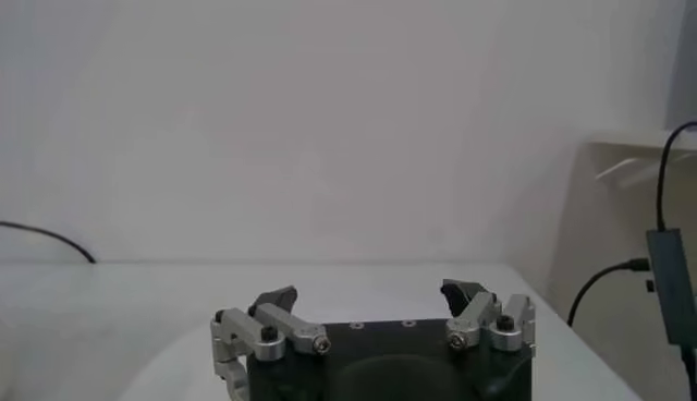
Give the depth of the spot at pixel (408, 192) relative to the camera. Report lengths in millimetres. A rough figure will do. Digits only.

589

For this image, is the spot at pixel (669, 119) less than 300 mm away from the camera?

no

From this vantage point, how far off is the spot at pixel (160, 179) (millimetres)? A rough figure will do. Digits only.

595

depth of the spot at pixel (126, 266)
Report lengths in millimetres. A rough figure will do. Digits only.

616

